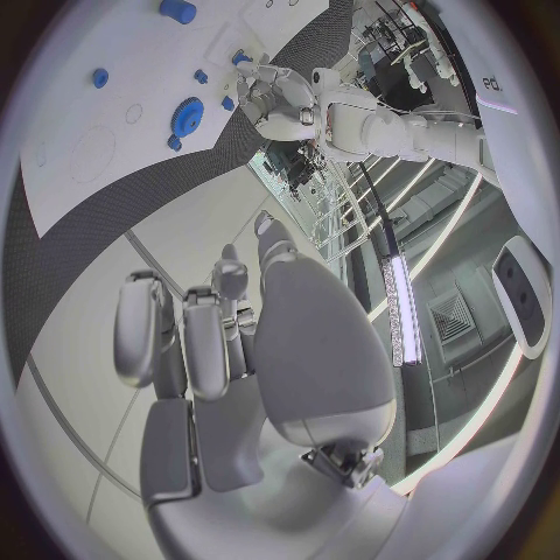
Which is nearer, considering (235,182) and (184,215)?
(184,215)

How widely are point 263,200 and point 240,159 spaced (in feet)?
2.623

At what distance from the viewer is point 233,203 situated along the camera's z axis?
116.9cm

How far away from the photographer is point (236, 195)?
1184 millimetres

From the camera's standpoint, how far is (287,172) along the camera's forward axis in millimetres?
1897

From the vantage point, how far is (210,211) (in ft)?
3.325

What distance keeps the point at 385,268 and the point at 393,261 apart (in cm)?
4.6

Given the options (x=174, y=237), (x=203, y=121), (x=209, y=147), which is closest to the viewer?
(x=203, y=121)

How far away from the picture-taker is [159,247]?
2.370 ft

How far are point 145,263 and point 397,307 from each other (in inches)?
46.21

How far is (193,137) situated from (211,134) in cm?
6.4

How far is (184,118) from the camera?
17.5cm

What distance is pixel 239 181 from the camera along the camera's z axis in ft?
3.966

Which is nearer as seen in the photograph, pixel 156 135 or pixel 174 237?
pixel 156 135

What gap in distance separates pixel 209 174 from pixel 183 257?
20.16 inches

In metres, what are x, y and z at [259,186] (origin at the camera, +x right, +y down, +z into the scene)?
(-0.137, -0.686, 1.351)

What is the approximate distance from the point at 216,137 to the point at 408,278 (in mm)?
762

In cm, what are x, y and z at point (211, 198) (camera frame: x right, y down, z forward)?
(-44.8, -46.1, 102.1)

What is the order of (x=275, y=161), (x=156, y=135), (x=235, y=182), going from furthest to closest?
(x=275, y=161), (x=235, y=182), (x=156, y=135)

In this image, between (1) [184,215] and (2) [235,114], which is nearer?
(2) [235,114]

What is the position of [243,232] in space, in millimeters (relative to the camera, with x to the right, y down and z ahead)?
(-250, -299, 1228)

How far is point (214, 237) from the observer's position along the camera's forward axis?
1.026m

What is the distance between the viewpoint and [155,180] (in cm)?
25.6
